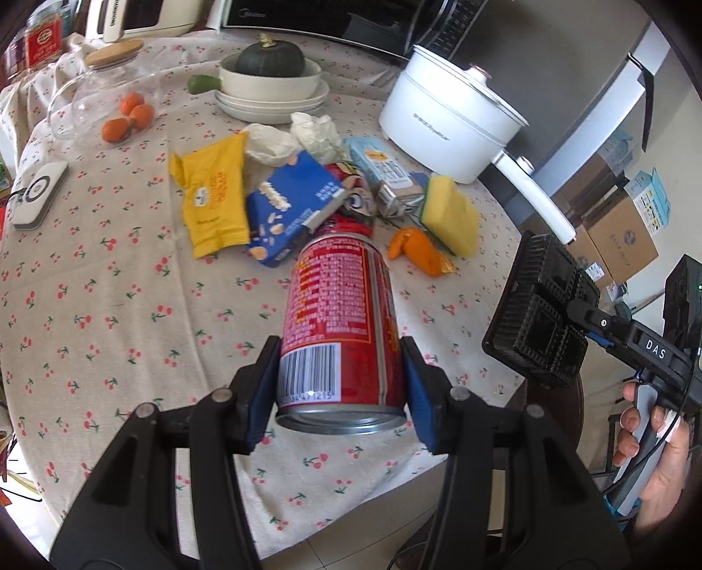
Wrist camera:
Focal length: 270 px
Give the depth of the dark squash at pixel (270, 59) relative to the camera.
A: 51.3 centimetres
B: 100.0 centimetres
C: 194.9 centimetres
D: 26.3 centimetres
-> D
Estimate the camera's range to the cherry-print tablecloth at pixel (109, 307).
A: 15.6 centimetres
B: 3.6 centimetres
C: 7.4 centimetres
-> A
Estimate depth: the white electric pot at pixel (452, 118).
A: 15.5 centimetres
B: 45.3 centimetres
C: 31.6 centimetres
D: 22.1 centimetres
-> C
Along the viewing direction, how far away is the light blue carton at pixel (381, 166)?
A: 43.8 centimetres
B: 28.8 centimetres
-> B
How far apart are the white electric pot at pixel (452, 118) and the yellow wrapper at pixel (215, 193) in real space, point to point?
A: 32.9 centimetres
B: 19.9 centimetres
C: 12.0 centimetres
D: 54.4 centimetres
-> A
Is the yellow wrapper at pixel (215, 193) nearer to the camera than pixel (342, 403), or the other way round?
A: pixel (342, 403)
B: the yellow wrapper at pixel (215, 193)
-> A
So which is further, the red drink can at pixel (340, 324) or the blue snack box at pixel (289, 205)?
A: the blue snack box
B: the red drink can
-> A
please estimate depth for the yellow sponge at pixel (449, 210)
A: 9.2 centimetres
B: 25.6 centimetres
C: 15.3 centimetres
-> B
